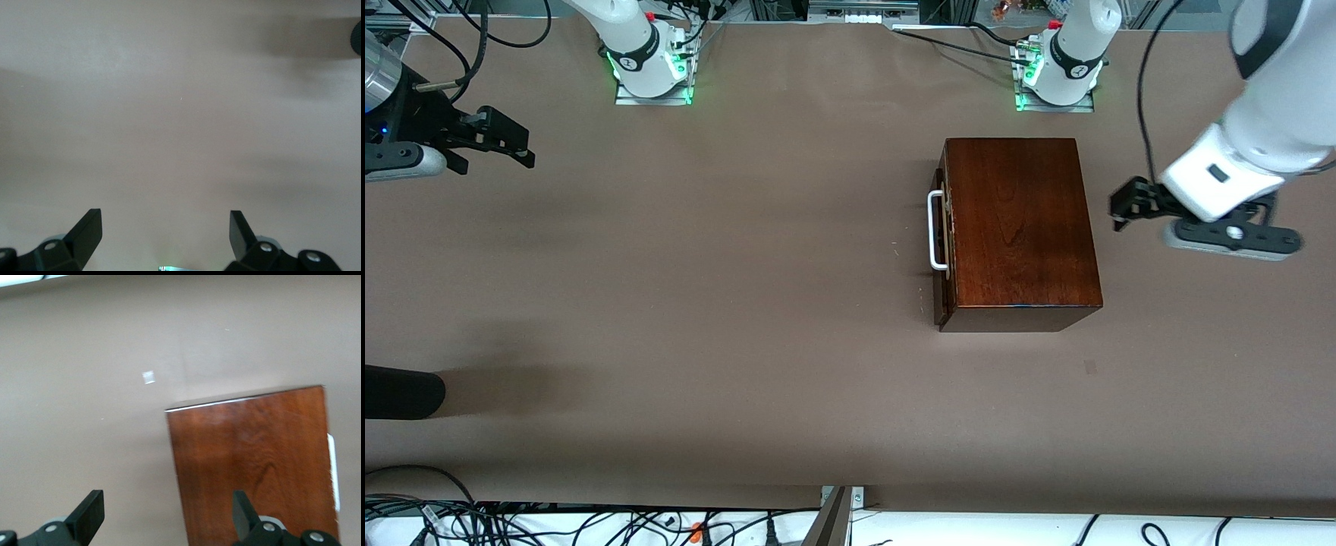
Prompt: Please estimate how far the handle at (332, 472) lies ahead of the gripper tips along its pointing axis.
A. 7.4 inches
B. 3.7 inches
Response: A.

Prompt: left or right to line up w/ the handle at (332, 472)?
A. left
B. right
Response: B.

